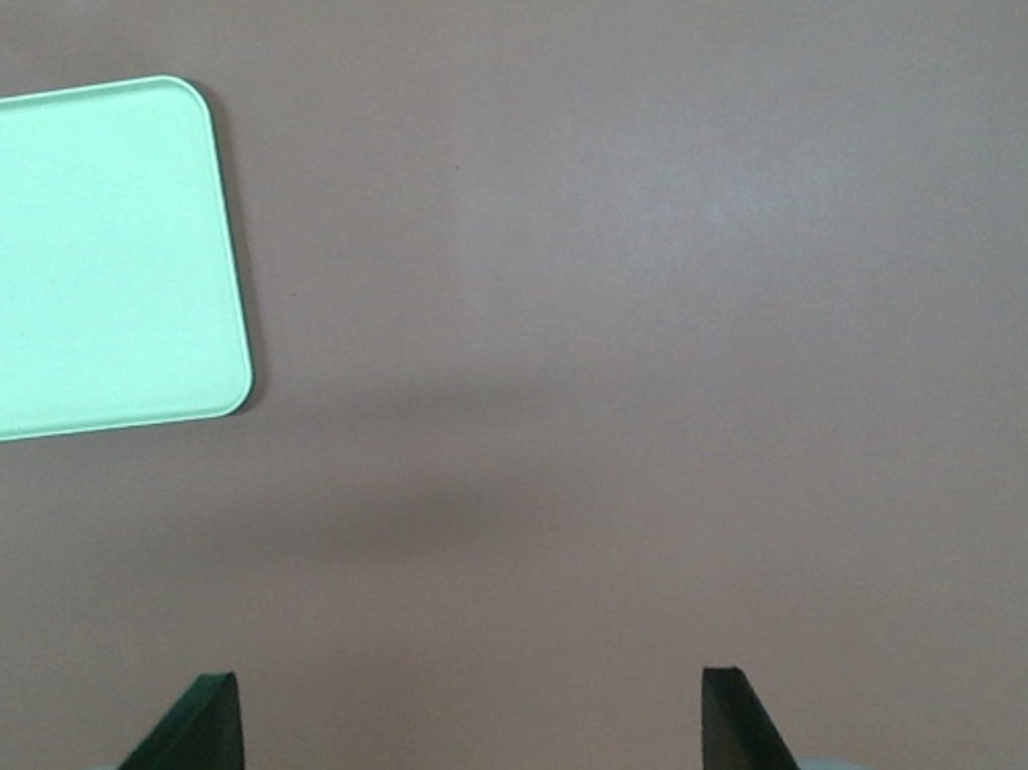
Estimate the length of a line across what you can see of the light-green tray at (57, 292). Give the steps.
Physical size ~ 26.6 cm
Edges: (26, 98), (63, 432)
Size in pixels = sqrt((63 - 26)**2 + (432 - 98)**2) = 336 px
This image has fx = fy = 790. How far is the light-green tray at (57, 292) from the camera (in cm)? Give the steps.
Distance = focal length * physical size / size in pixels = 790 * 26.6 / 336 = 62.5 cm
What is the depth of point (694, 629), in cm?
64.3
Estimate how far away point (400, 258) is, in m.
0.612
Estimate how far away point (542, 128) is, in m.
0.590
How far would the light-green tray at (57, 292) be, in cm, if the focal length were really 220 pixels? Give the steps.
Distance = focal length * physical size / size in pixels = 220 * 26.6 / 336 = 17.4 cm
